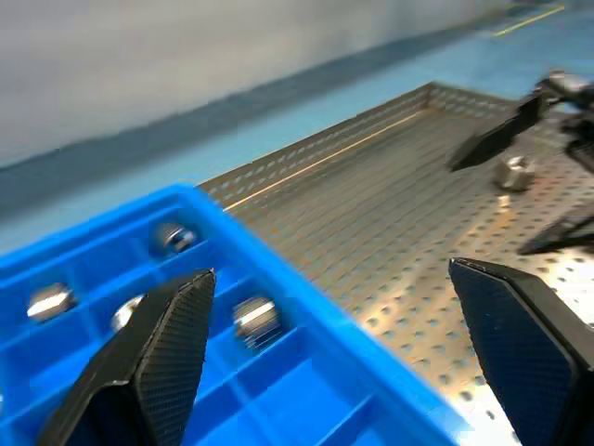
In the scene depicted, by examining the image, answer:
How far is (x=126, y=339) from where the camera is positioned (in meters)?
0.068

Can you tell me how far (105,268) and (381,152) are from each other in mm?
332

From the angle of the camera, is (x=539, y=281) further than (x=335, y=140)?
No

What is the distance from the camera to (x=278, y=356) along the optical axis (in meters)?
0.219

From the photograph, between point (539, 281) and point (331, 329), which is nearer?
point (539, 281)

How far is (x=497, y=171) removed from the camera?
15.50 inches

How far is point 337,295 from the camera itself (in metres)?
0.279

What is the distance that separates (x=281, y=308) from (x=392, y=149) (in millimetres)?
299

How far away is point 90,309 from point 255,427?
0.447 ft

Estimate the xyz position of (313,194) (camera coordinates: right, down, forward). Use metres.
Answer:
(0.016, -0.033, 0.394)

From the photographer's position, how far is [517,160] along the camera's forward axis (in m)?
0.391

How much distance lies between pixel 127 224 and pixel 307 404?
0.199m

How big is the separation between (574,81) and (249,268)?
0.792ft

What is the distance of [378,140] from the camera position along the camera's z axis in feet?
1.576

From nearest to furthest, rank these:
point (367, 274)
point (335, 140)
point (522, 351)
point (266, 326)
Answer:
point (522, 351) → point (266, 326) → point (367, 274) → point (335, 140)

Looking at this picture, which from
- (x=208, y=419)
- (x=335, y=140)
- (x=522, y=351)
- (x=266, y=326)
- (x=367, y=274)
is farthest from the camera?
(x=335, y=140)

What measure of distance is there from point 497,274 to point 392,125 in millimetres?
480

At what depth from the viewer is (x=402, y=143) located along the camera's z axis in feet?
1.548

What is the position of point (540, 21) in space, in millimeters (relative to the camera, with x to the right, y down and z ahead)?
(636, -537, 958)

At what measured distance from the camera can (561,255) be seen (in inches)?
11.89

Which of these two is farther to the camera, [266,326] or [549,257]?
[549,257]

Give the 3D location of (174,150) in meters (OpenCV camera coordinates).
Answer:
(-0.174, -0.104, 0.511)

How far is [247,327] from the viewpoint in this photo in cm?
23.3
